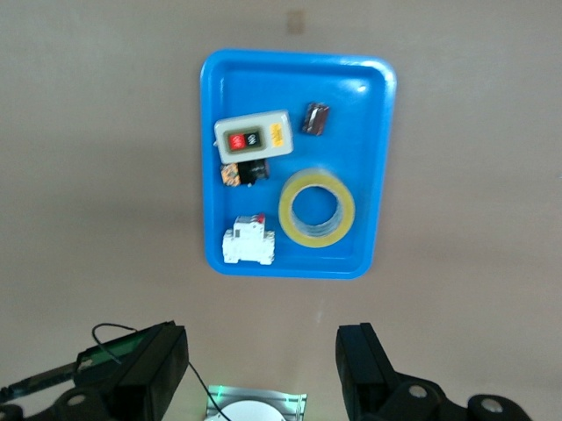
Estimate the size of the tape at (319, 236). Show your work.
Real span ≈ 11.8 cm
Opposite edges: (316, 168), (316, 247)
Span in pixels = 247 − 168 = 79 px
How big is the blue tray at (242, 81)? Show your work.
Real span ≈ 33.0 cm
Opposite edges: (290, 276), (299, 53)
Span in pixels = √((299 − 290)² + (276 − 53)²) = 223 px
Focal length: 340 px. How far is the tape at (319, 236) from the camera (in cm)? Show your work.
Depth = focal length × real span / span in pixels = 340 × 11.8 / 79 = 50.8 cm
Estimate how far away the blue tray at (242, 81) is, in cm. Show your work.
Depth = focal length × real span / span in pixels = 340 × 33.0 / 223 = 50.3 cm
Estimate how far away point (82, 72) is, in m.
0.479
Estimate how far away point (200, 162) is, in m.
0.520
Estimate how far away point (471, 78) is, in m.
0.481
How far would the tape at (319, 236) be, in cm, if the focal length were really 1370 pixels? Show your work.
Depth = focal length × real span / span in pixels = 1370 × 11.8 / 79 = 204.6 cm
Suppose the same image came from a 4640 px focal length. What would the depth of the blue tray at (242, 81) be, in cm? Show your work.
Depth = focal length × real span / span in pixels = 4640 × 33.0 / 223 = 686.6 cm
